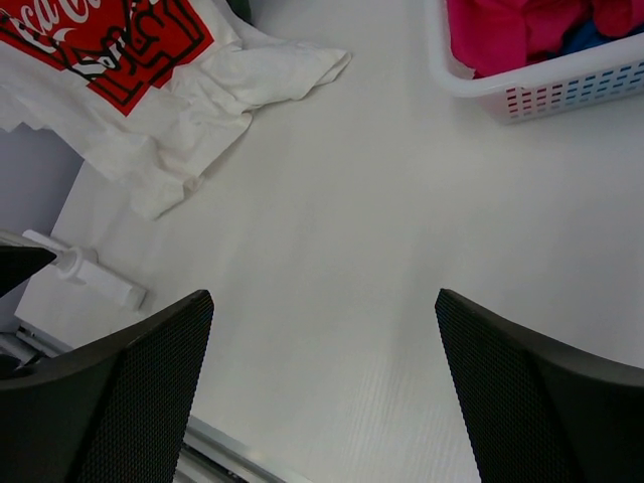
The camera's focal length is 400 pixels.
Question: What's the distance from my viewpoint to point (69, 215)? Answer in a sentence.
Answer: Its depth is about 0.696 meters.

Question: Can you tell if point (558, 67) is closer to the camera than point (112, 293)? (yes/no)
Answer: yes

Question: Along the camera's optical axis, how much farther is point (177, 291) than point (307, 438)? Tell me briefly.
Answer: 0.144 meters.

Question: So which is further, point (628, 320) or point (278, 300)? Tell me briefly.
Answer: Looks like point (278, 300).

